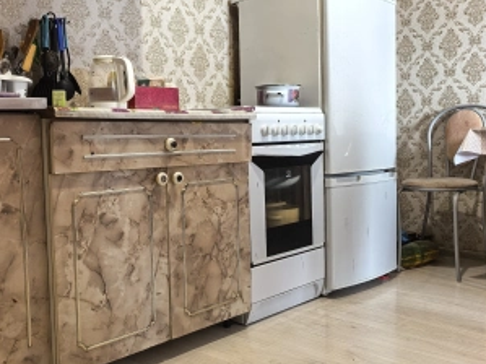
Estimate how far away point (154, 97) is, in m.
1.93
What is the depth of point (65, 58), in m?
1.89
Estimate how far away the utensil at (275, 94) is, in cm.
242.6
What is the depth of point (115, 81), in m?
1.84
